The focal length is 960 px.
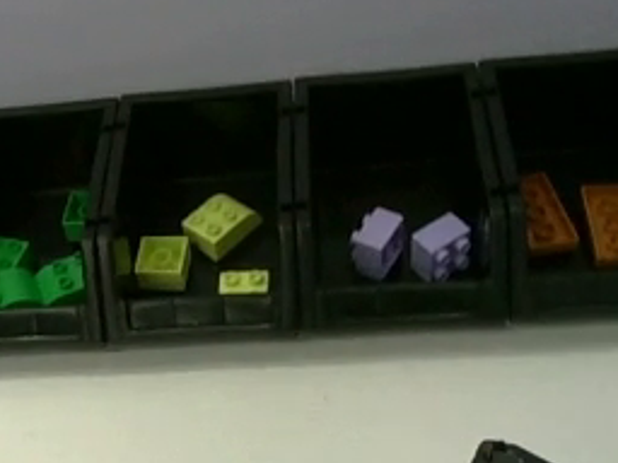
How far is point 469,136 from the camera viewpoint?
624mm

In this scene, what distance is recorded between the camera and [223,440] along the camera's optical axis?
0.556 metres

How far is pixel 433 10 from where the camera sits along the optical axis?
73.3 centimetres

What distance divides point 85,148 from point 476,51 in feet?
1.006

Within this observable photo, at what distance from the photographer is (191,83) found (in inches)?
29.81

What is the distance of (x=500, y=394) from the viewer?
567 mm

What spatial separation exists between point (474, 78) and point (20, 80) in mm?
344

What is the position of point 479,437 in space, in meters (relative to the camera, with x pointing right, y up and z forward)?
(0.096, -0.118, 0.547)

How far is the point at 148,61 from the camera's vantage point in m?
0.740

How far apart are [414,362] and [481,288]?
6.2 cm

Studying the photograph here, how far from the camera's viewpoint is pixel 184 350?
605 mm

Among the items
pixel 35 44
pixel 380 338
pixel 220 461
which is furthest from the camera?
pixel 35 44

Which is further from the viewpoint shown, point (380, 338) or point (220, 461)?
point (380, 338)

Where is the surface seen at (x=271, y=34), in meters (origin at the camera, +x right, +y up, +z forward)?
(-0.030, 0.146, 0.734)

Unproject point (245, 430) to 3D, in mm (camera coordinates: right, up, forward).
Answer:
(-38, -119, 561)

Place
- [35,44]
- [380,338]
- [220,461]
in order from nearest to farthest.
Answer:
[220,461] < [380,338] < [35,44]

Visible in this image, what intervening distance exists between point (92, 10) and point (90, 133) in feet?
0.320

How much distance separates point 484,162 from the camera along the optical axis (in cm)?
58.7

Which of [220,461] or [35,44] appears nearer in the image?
[220,461]

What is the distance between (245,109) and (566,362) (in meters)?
0.266

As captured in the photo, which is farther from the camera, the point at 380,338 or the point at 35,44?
the point at 35,44

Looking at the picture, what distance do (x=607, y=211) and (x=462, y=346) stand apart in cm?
13.5

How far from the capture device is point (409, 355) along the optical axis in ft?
1.937
